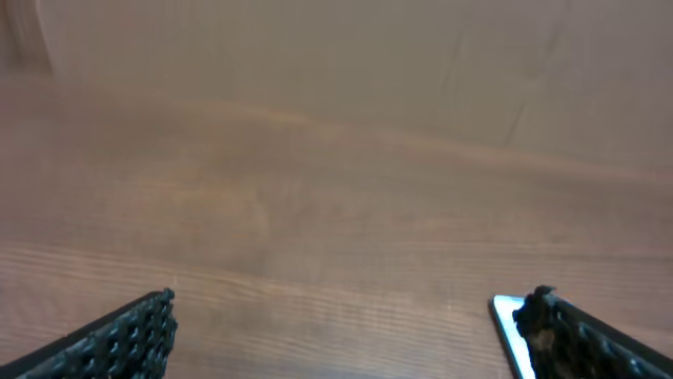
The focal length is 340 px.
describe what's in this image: Two dark textured gripper fingers reach in over a blurry brown wood-grain surface, with a dark-edged object with a bright, pale face partly visible by the right finger.
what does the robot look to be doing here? The open gripper may be reaching for or releasing the pale, dark-edged object by its right finger, but one frame doesn't make it clear.
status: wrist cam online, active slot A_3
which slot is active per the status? The active slot is A_3.
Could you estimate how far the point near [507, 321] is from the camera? 11.6 inches
